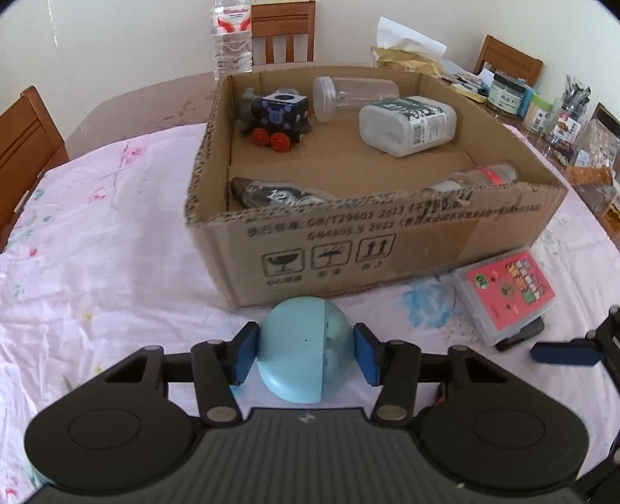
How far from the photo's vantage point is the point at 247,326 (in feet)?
0.45

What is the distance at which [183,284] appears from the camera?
17.9cm

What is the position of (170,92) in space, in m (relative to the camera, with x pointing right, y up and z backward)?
(-0.254, 0.312, -0.424)

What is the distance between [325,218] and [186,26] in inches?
48.67

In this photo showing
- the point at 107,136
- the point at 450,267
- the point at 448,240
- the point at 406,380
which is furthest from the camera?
the point at 107,136

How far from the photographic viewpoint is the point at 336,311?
14.6 cm

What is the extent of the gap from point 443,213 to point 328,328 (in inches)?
3.23

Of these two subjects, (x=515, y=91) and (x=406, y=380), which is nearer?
(x=406, y=380)

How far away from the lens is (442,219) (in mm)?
138

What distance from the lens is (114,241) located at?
198 millimetres

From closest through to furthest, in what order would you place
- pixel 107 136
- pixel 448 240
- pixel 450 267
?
pixel 448 240, pixel 450 267, pixel 107 136

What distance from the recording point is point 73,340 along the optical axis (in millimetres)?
145

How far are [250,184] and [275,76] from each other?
0.17 metres

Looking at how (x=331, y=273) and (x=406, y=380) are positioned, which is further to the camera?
(x=331, y=273)

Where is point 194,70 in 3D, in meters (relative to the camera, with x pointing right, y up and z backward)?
(-0.477, 0.802, -0.956)

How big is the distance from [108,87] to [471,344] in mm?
1468

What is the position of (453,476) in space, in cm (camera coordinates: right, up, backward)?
(2.8, -4.2, -3.9)

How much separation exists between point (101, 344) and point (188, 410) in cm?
7.6

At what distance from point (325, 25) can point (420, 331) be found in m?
1.28

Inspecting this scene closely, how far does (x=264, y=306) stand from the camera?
17.1 centimetres

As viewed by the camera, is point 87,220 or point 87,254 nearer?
point 87,254

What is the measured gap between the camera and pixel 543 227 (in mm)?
169

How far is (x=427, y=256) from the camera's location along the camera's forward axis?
6.41 inches
